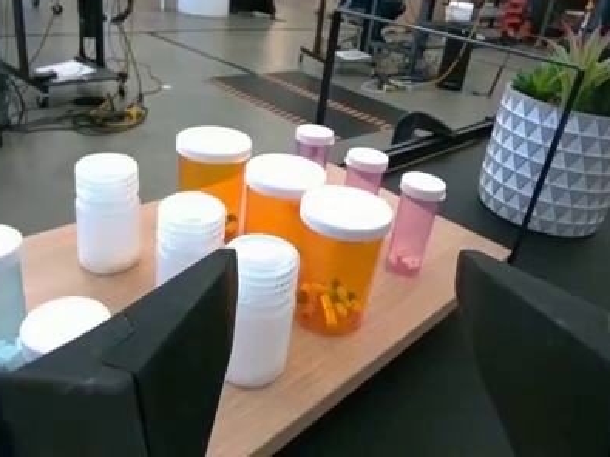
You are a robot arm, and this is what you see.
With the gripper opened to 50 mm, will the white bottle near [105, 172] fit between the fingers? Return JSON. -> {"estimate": true}
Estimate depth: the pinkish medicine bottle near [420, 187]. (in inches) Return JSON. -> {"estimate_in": 13.1}
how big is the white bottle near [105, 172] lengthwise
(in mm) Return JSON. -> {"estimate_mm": 64}
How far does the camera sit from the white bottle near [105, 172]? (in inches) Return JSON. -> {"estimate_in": 10.1}
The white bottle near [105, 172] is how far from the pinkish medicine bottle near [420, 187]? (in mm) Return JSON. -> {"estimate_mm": 196}
